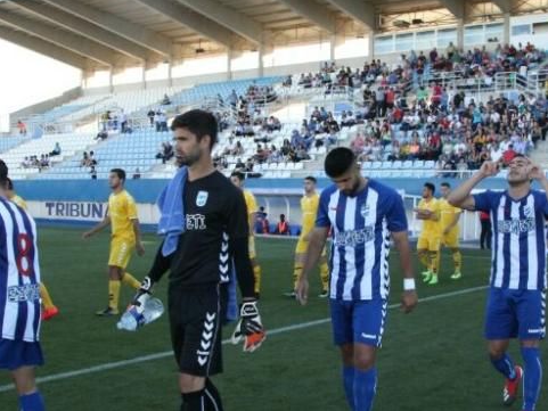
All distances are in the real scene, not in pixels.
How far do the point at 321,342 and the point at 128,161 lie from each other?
98.7 feet

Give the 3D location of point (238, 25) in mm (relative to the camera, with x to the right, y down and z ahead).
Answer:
(-1926, -10042, 42158)

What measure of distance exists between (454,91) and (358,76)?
7.11 m

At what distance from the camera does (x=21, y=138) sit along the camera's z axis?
159 feet

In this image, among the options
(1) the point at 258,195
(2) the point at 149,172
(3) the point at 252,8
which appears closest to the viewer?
(1) the point at 258,195

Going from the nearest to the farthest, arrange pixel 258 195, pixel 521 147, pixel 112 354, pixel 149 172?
pixel 112 354 → pixel 521 147 → pixel 258 195 → pixel 149 172

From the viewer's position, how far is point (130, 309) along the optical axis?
4353mm

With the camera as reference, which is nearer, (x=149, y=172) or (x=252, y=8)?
(x=149, y=172)

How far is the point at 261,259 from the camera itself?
18648 mm

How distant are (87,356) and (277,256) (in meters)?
11.3

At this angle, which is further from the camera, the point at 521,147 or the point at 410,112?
the point at 410,112

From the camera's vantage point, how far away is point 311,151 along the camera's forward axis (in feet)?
99.3

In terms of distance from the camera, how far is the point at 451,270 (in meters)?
16.0

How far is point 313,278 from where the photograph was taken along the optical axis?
14.7 meters

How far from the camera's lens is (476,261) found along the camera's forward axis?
1773 centimetres

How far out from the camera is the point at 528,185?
18.4 feet

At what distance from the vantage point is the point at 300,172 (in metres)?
28.2

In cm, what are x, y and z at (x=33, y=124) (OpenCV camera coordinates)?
(-1594, -539, 5140)

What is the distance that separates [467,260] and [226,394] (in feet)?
41.8

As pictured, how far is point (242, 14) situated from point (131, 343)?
36070mm

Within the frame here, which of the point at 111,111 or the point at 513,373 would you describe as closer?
the point at 513,373

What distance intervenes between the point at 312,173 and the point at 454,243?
13168 millimetres

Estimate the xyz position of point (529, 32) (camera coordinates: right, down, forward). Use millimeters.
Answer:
(11812, -8018, 33931)
